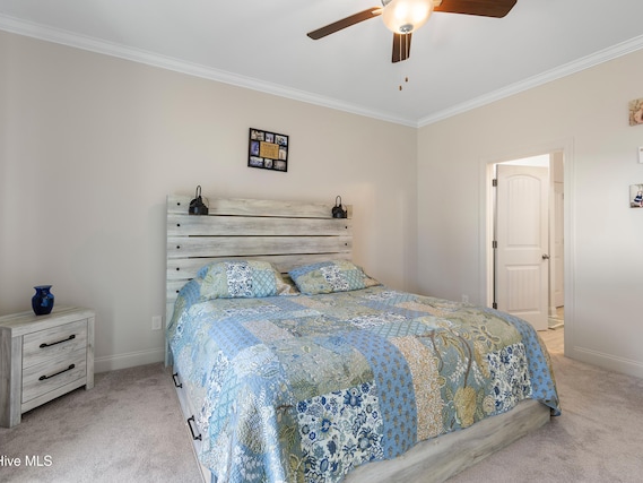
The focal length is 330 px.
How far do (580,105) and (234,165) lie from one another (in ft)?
10.2

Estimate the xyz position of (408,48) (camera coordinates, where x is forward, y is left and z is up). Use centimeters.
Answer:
(205, -53, 118)

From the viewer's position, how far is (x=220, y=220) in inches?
114

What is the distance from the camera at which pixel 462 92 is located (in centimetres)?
352

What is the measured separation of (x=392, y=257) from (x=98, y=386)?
126 inches

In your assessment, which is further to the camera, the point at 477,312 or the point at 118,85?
the point at 118,85

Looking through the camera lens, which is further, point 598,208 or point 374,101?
point 374,101

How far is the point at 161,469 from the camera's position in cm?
154

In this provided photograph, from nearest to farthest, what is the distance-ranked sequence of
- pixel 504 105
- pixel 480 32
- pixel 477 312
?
1. pixel 477 312
2. pixel 480 32
3. pixel 504 105

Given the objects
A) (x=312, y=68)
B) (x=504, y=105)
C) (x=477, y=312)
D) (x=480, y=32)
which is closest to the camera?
(x=477, y=312)

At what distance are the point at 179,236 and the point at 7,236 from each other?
1.11 meters

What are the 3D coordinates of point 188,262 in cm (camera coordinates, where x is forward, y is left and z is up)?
(275, 112, -18)

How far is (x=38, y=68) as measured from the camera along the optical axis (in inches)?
92.3

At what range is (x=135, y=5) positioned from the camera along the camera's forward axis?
2.14 meters

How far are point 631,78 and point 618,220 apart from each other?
1.11 m

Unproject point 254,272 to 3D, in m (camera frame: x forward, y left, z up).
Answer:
(2.60, 0.53, -0.24)

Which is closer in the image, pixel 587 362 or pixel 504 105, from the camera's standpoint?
pixel 587 362

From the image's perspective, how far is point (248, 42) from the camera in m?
2.56

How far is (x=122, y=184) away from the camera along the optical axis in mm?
2633

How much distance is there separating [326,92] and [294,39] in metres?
0.96

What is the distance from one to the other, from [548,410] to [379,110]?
10.7 ft

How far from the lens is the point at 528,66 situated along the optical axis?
3010 millimetres

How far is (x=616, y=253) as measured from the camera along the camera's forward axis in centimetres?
279
